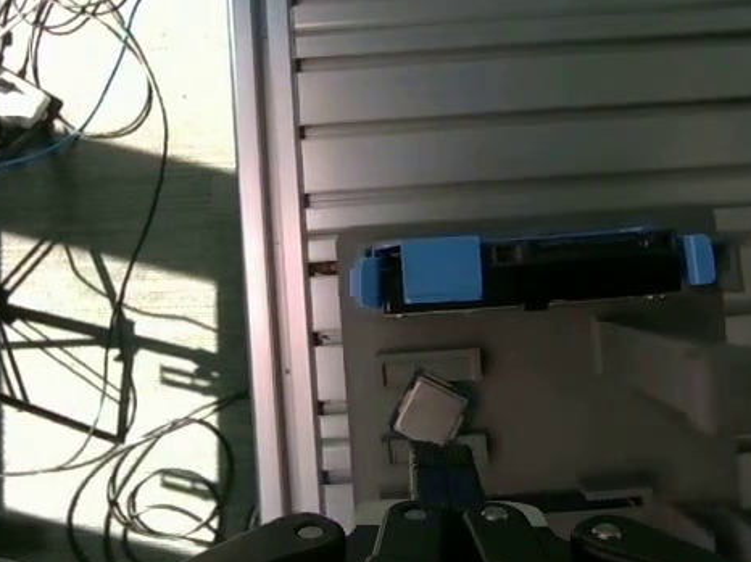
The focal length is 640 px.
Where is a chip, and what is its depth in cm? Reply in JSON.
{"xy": [431, 406], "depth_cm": 34.5}
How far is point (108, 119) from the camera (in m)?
1.208
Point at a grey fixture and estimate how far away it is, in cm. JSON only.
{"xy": [669, 380], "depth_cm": 25.1}
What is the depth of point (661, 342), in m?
0.267
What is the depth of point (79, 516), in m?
1.188
